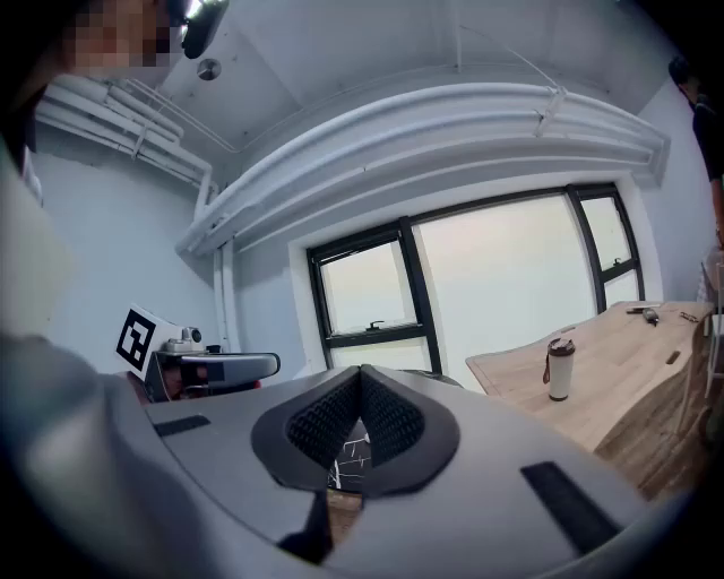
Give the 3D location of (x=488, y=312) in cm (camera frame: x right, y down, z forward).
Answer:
(96.7, 21.0, 114.3)

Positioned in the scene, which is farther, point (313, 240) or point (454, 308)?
point (313, 240)

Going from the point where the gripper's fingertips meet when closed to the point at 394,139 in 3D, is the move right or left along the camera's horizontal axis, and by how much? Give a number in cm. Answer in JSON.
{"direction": "right", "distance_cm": 17.6}

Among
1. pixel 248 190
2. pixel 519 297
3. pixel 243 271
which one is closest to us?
pixel 248 190

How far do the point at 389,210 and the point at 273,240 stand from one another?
1026 millimetres

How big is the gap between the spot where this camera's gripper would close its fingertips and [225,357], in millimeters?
119

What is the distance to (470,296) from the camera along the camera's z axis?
3.930 feet

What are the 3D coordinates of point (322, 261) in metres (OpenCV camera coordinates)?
(-0.368, -0.220, 1.535)

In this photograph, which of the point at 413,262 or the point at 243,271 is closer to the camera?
the point at 413,262

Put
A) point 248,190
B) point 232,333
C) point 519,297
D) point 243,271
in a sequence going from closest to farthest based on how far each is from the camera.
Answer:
1. point 248,190
2. point 519,297
3. point 232,333
4. point 243,271

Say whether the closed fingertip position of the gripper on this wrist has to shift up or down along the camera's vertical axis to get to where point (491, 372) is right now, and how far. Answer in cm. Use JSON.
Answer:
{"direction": "down", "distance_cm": 33.9}

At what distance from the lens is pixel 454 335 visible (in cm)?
121.8

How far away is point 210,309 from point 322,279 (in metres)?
1.239

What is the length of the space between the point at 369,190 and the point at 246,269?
1361mm

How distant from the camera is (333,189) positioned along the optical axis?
45.33 inches

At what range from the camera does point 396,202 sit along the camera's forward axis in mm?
1071

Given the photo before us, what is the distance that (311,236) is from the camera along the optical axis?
132.8 centimetres

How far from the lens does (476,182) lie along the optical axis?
0.902m

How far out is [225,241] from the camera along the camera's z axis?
1286mm

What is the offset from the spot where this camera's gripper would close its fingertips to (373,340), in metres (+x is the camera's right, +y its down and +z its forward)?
(0.095, 0.400, 1.249)

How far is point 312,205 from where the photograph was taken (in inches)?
50.14

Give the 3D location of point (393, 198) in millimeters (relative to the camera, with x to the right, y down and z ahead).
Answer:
(204, -595, 1081)

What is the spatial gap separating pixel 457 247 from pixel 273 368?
1441 mm

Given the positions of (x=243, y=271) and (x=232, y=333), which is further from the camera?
(x=243, y=271)

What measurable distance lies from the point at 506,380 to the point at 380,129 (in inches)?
51.28

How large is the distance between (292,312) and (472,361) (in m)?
1.254

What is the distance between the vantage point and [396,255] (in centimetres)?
138.5
